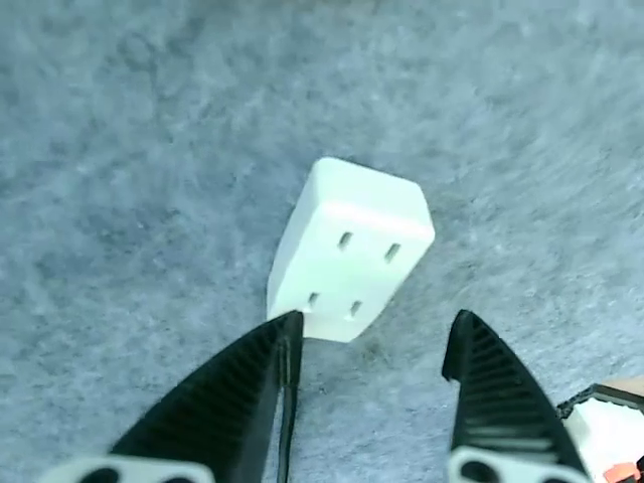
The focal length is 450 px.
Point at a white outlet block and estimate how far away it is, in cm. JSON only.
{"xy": [358, 231], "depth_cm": 10.4}
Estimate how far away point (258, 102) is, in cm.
9.3
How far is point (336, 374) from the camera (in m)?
0.16
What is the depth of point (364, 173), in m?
0.11
